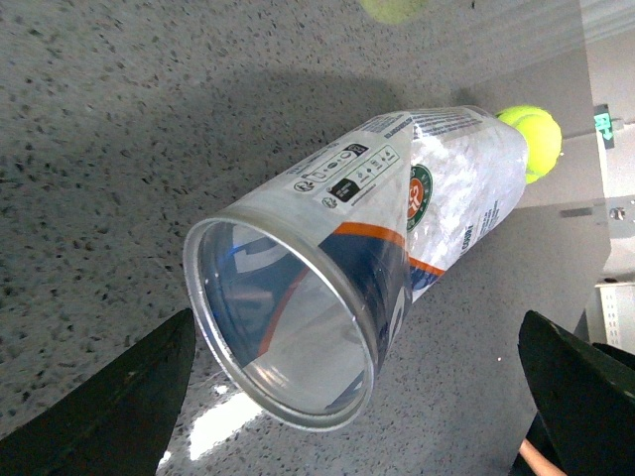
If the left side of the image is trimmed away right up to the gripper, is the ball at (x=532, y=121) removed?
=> no
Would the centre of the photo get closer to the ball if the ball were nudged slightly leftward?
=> yes
